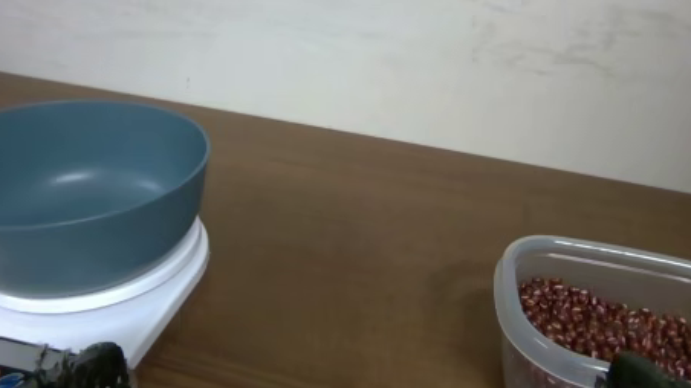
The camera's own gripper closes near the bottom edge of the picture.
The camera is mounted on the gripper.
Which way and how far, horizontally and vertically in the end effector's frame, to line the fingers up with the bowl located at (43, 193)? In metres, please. 0.238 metres to the left / 0.078 metres down
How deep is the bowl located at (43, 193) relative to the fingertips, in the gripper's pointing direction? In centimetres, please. 25.0 centimetres
